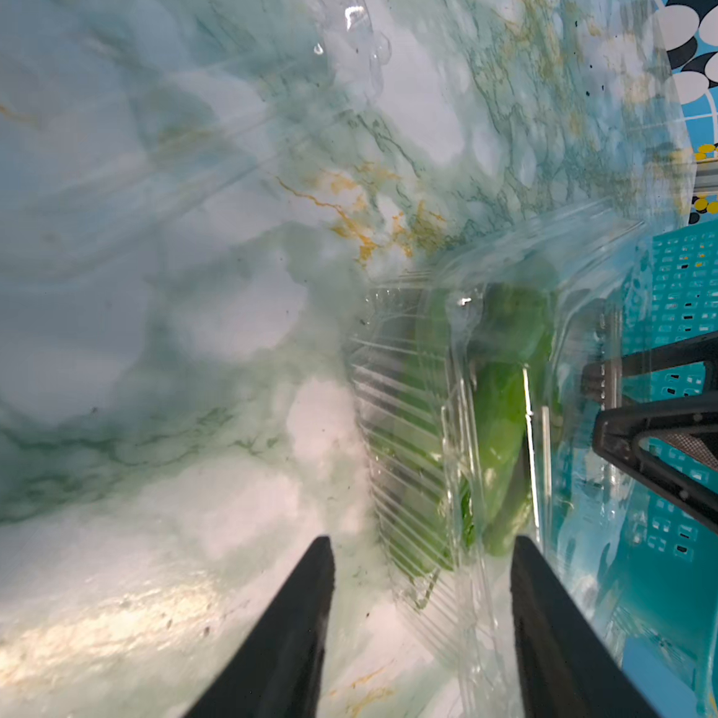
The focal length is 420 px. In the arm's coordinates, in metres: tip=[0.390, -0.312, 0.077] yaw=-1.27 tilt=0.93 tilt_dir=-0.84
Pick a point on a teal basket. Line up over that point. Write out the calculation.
Teal basket: pixel (714, 259)
Where the gripper would land: (270, 478)
Gap right in the picture ≈ 0.338 m
Gap up in the picture ≈ 0.066 m
Picture right, in the arm's axes = (cos(yaw), sin(yaw)) = (cos(-1.27), sin(-1.27)) = (0.296, -0.955)
Picture up, in the arm's axes = (-sin(yaw), cos(yaw)) = (0.955, 0.296)
Move = gap right * picture right + gap up * picture up = 0.338 * (0.296, -0.955) + 0.066 * (0.955, 0.296) = (0.163, -0.303) m
New position = tip + move = (0.390, -0.312) + (0.163, -0.303) = (0.553, -0.615) m
Length of the move = sqrt(0.163^2 + (-0.303)^2) = 0.344 m
Lined up to begin with (within 0.02 m)? 0.344 >= 0.02, so no
